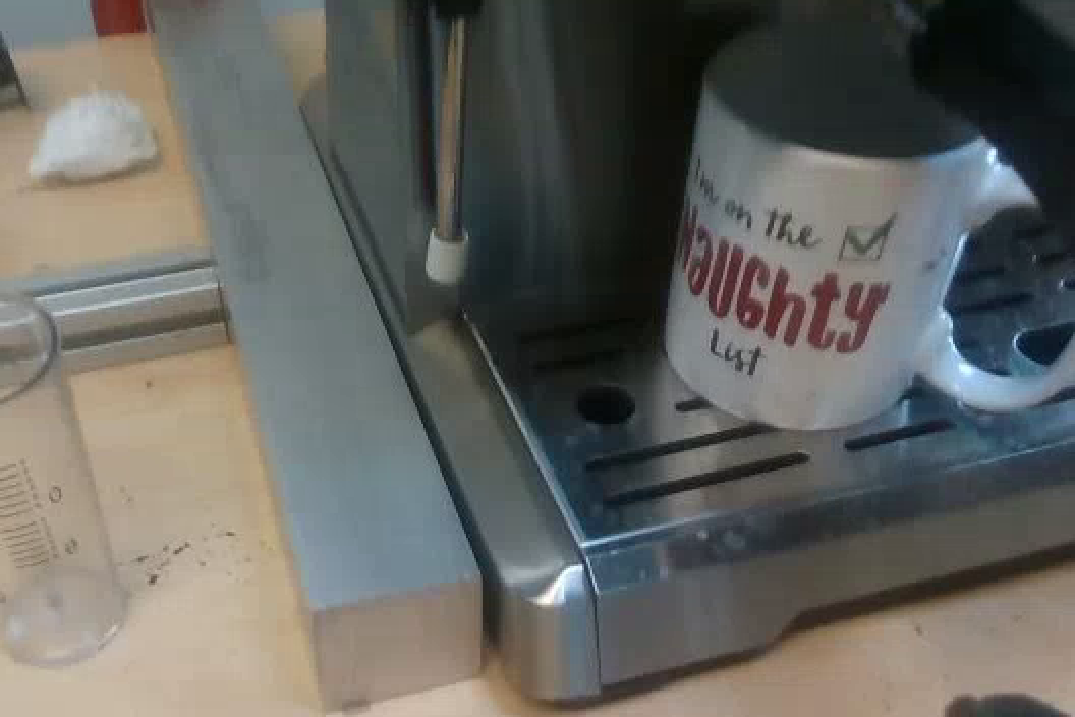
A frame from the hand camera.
What does the white crumpled wad located at column 92, row 135 measure across? Roughly is fine.
Around 0.05 meters.

Which is closer: the white crumpled wad located at column 92, row 135, the espresso machine located at column 567, row 123?
The espresso machine.

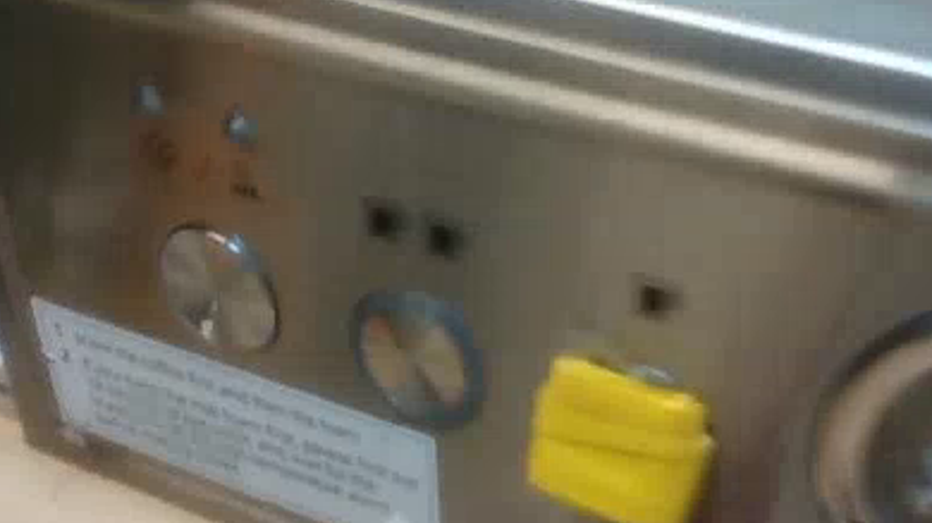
What does the yellow block located at column 617, row 445 measure across? Roughly is fine.
Around 0.02 meters.

Which is closer: the white label strip located at column 230, row 426, the yellow block located at column 617, row 445?
The yellow block.

